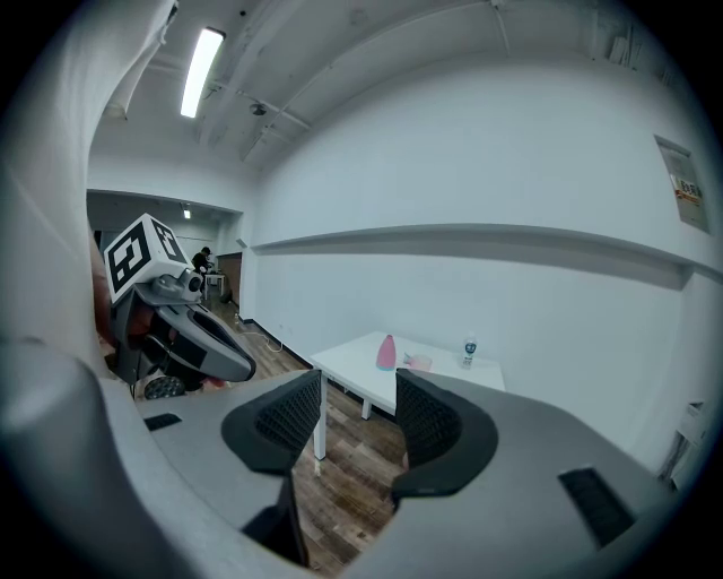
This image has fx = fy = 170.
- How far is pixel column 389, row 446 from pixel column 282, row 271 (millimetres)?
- 2306 mm
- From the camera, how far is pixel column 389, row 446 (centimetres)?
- 97.6 cm
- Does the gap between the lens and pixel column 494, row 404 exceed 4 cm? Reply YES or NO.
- YES
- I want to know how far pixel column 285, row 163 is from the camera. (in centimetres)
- 215.2 cm
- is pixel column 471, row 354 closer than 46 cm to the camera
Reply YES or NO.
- NO
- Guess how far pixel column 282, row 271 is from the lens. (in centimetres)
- 230.6 cm
